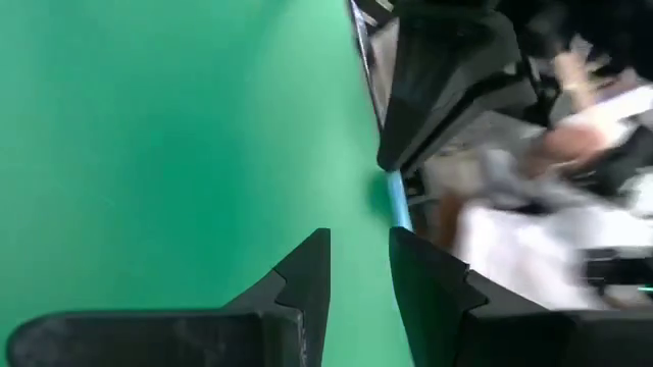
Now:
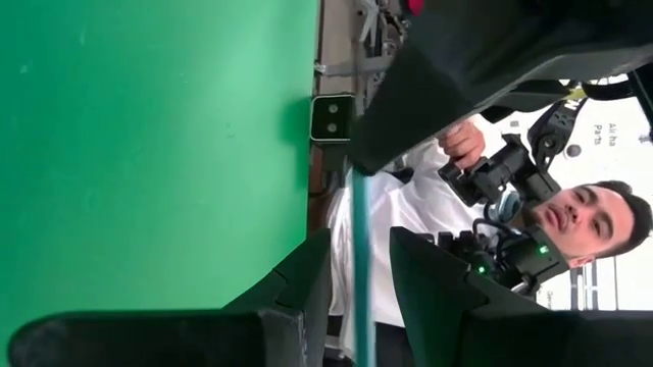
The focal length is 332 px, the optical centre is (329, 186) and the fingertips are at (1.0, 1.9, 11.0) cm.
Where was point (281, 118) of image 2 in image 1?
[364, 191]
